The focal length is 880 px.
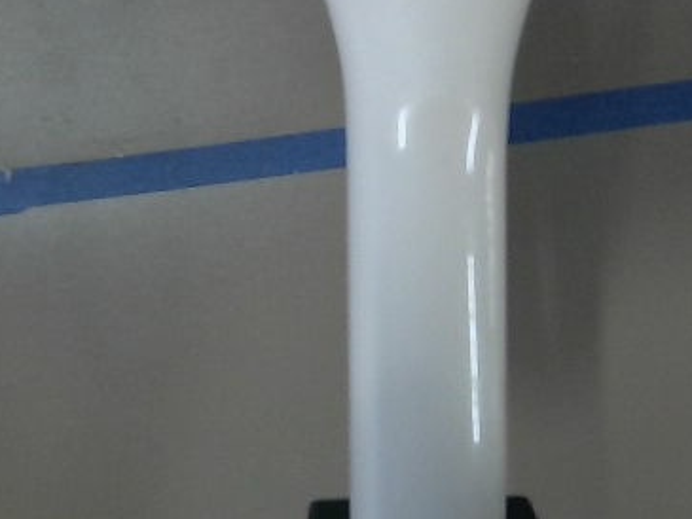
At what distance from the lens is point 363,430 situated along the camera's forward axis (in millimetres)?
131

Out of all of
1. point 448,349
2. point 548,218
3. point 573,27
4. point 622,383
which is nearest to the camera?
point 448,349

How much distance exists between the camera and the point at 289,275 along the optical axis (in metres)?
0.219

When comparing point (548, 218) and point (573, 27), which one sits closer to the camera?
point (573, 27)

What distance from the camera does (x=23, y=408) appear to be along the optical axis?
23.6 cm

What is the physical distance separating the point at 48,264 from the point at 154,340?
0.107 ft

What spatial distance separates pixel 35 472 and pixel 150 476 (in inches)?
1.25

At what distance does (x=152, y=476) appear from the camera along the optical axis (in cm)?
24.7

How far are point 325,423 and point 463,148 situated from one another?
13.3 cm

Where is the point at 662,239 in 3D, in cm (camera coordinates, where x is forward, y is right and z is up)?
(21.6, 7.8, 0.5)

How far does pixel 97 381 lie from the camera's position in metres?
0.232

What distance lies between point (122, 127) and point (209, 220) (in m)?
0.030

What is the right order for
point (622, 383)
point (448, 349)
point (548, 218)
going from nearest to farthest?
point (448, 349) < point (548, 218) < point (622, 383)

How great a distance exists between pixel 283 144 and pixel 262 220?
0.020m

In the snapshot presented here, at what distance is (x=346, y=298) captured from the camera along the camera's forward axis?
22.2 centimetres

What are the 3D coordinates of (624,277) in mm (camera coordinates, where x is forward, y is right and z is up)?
(220, 70, -5)

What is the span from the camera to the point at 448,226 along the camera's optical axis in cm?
12.4

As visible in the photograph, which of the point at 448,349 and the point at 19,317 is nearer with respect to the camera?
the point at 448,349

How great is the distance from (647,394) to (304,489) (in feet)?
0.322

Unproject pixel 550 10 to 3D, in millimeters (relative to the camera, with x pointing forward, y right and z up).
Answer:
(191, 45, 55)

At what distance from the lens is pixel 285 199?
20.9 cm

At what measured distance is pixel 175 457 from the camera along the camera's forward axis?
0.244m

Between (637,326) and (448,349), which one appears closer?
(448,349)
